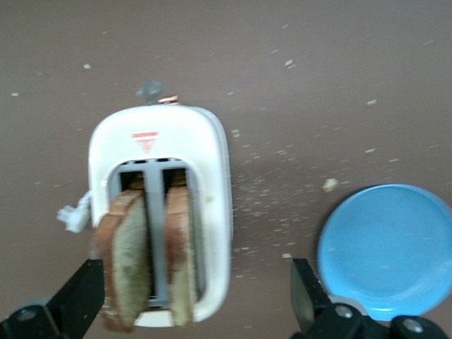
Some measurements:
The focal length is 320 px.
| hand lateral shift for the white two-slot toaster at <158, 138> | 46 mm to the left. |
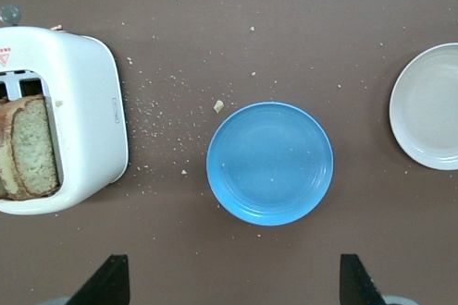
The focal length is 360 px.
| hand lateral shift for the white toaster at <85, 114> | 202 mm to the left. |
